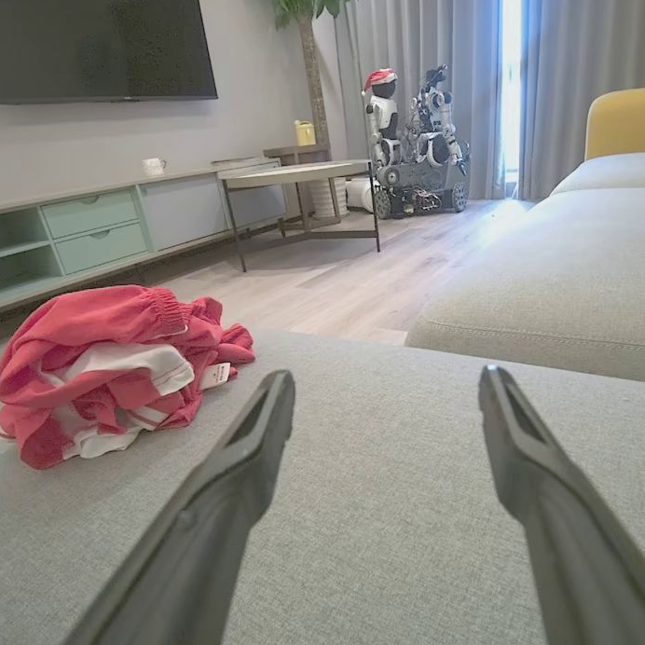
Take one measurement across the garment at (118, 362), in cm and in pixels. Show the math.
Actual size ≈ 11.9 cm
Opposite edges: (99, 289), (136, 431)
Apparent size = √((136 − 99)² + (431 − 289)²) = 147 px
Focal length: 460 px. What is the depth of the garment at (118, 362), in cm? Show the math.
Distance = focal length × actual size ÷ apparent size = 460 × 11.9 ÷ 147 = 37.2 cm
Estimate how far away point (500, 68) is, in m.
3.393
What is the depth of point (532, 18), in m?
3.160
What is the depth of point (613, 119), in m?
2.468
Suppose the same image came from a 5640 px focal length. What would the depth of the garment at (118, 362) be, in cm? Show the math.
Distance = focal length × actual size ÷ apparent size = 5640 × 11.9 ÷ 147 = 456.6 cm
